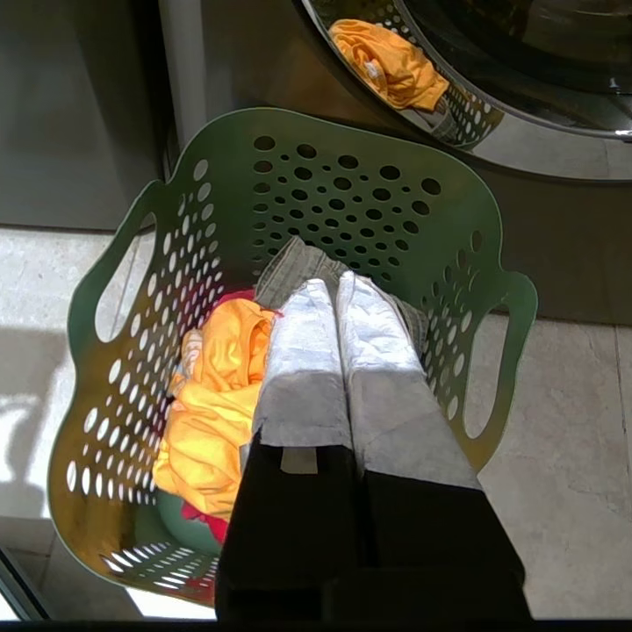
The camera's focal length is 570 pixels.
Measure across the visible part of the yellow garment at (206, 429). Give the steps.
Physical span ~ 20.9 cm
Endpoints: (189, 503), (238, 299)
Apparent span = sqrt((238 - 189)**2 + (503 - 299)**2) = 210 px
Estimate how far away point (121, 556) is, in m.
0.440
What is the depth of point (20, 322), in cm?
73.1
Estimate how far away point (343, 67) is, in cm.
42.5
